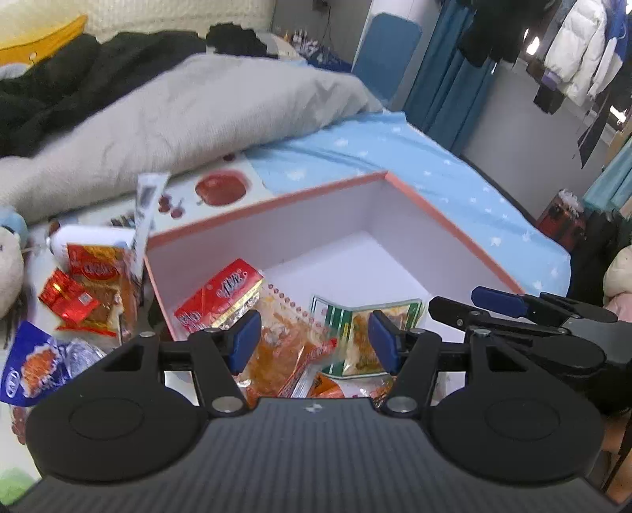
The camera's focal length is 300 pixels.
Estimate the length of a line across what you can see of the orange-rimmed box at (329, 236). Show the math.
Physical size ≈ 14.4 cm
Endpoints: (323, 185), (338, 303)
Size in pixels = √((338 − 323)² + (303 − 185)²) = 119 px
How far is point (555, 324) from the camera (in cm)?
15.9
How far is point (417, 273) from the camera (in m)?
0.401
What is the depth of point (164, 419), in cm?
4.9
